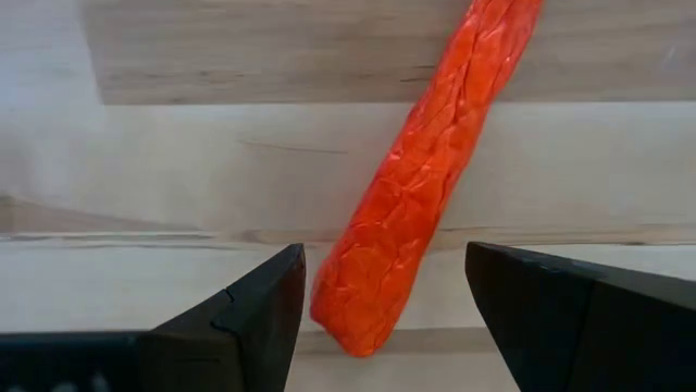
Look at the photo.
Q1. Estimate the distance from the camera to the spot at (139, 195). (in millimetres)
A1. Approximately 124 millimeters.

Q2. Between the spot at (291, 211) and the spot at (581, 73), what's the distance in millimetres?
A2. That's roughly 108 millimeters.

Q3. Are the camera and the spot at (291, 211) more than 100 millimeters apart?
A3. yes

